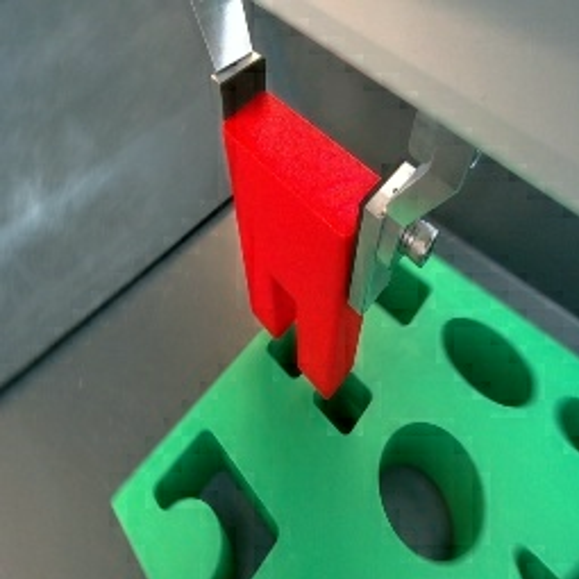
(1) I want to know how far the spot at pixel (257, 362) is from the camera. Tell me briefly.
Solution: 222 millimeters from the camera.
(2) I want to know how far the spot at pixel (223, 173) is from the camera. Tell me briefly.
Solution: 366 millimeters from the camera.
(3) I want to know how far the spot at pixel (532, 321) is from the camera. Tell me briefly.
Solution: 284 millimeters from the camera.
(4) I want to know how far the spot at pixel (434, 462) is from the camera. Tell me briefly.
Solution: 214 millimeters from the camera.
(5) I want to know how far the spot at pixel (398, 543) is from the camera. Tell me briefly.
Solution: 170 millimeters from the camera.
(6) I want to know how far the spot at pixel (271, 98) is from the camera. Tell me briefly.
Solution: 140 millimeters from the camera.
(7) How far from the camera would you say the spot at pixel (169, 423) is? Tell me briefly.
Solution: Depth: 256 millimeters.
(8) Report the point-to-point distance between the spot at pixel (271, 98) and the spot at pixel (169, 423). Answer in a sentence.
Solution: I'd say 192 millimeters.
